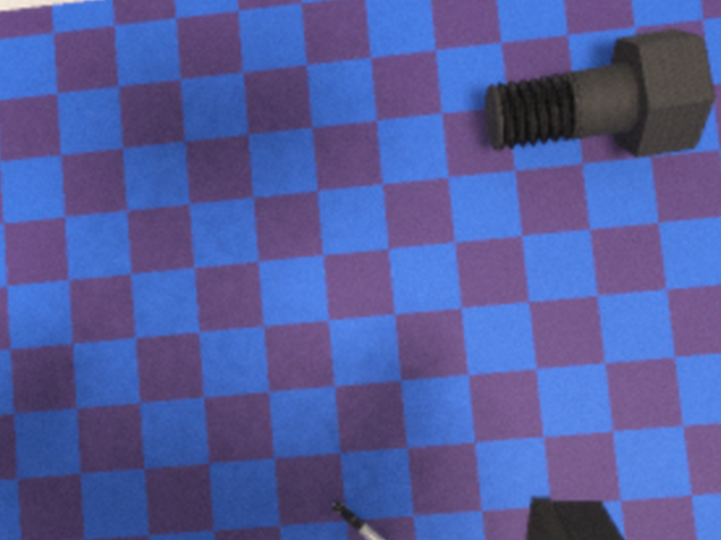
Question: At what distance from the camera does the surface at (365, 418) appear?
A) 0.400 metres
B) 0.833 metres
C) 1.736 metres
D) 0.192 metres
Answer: D)

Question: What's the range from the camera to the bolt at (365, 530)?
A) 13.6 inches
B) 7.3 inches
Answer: B)

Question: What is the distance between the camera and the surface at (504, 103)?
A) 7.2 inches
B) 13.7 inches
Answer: A)

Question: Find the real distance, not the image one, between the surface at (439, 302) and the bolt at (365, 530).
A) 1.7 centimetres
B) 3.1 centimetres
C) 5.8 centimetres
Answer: C)

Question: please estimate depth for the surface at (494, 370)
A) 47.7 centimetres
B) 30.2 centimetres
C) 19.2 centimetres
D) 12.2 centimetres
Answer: C)

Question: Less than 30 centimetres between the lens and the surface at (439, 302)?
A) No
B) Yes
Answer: B)

